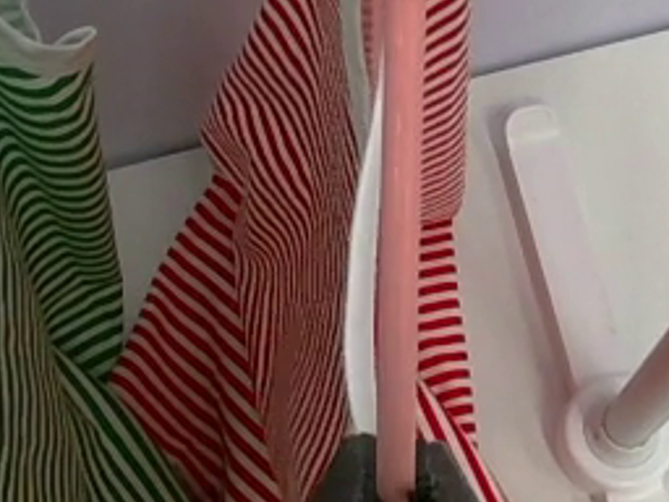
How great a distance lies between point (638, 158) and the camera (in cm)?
55.7

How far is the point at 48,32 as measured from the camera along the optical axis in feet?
1.48

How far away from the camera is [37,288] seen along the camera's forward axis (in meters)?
0.41

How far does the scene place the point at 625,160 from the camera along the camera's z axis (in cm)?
55.6

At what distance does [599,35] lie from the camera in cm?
57.6

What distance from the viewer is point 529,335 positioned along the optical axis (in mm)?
521

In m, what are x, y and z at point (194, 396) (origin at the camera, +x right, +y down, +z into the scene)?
(-0.066, 0.070, 0.492)

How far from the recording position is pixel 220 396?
19.09 inches

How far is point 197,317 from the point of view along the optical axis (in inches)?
19.85

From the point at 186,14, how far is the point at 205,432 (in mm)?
191

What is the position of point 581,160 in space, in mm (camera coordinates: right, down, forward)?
(137, -49, 557)

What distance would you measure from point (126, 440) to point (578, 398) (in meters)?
0.21

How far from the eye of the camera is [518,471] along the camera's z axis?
19.56 inches

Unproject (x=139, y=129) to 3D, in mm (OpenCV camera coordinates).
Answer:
(-99, -62, 540)
